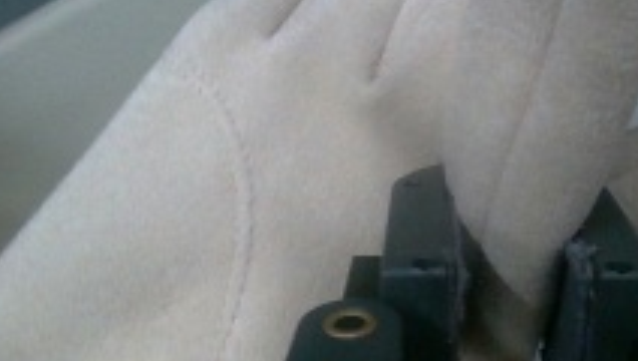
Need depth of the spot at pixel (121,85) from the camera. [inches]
I'd say 7.3 in.
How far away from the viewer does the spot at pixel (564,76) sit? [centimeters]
It's roughly 7.2 cm from the lens.
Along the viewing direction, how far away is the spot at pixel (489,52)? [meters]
The camera is 0.078 m from the spot at pixel (489,52).
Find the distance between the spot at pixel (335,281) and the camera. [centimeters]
Close to 10.9 cm.
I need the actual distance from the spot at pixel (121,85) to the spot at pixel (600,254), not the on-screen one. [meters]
Approximately 0.145 m.
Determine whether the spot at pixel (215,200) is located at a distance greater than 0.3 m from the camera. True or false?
false
